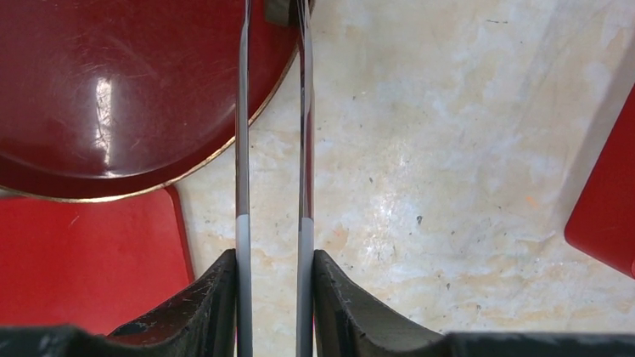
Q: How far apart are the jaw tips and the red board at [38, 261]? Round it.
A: The gap is 21 cm.
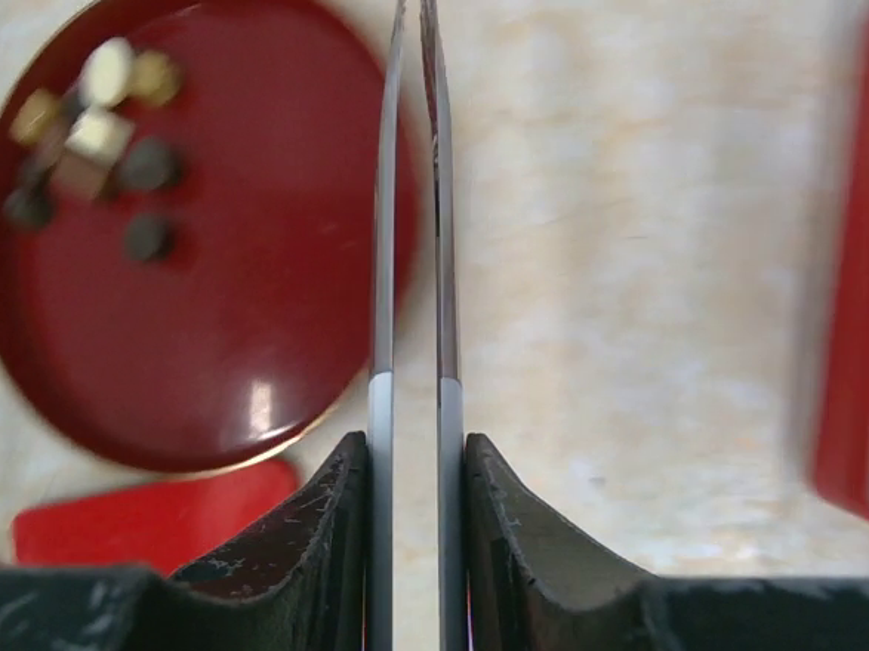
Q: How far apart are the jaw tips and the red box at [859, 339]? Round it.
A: The gap is 22 cm.
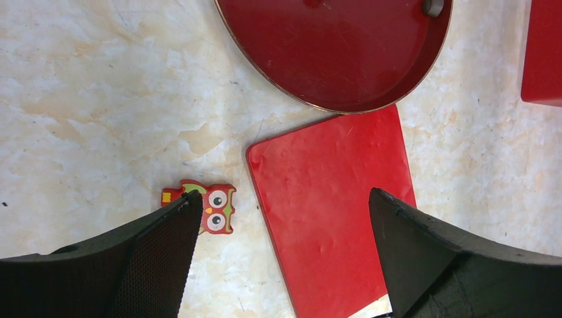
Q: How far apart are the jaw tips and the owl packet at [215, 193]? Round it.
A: The gap is 15 cm.
